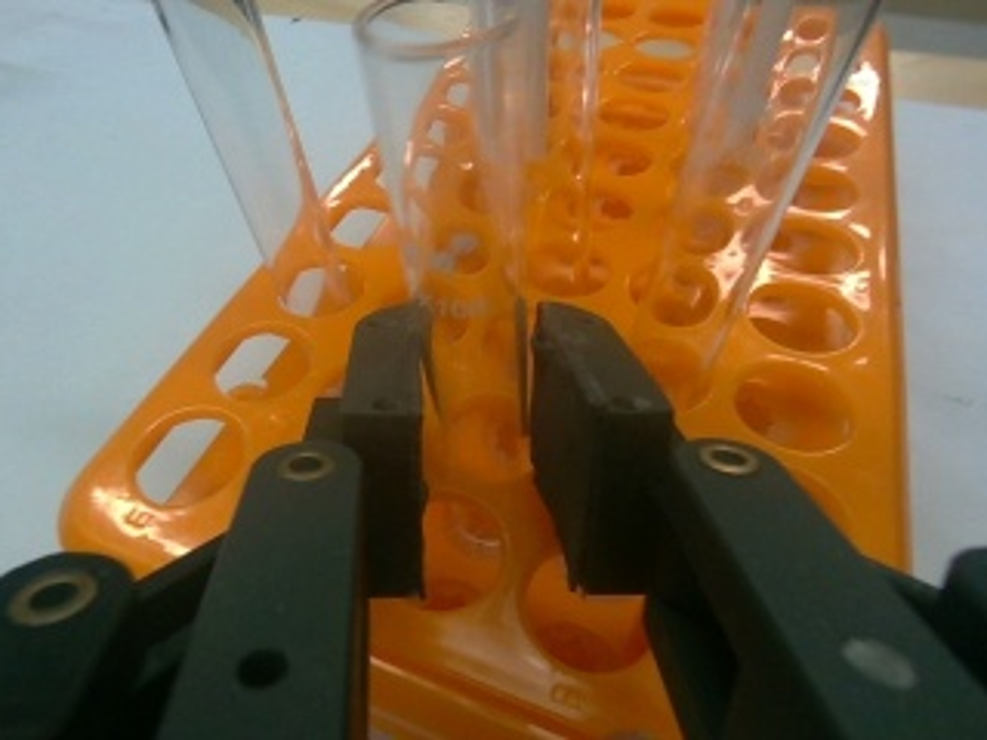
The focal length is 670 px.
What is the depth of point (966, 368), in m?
0.179
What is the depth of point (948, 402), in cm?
17.2
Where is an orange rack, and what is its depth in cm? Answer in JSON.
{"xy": [507, 658], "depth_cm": 8.7}
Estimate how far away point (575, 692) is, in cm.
8.3
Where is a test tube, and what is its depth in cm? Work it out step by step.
Location: (254, 124)
Endpoints: (223, 163), (299, 135)
Apparent span = √((299 − 223)² + (163 − 135)²) = 81 px
True span ≈ 1.4 cm
Distance = focal length × true span / apparent span = 670 × 1.4 / 81 = 11.6 cm
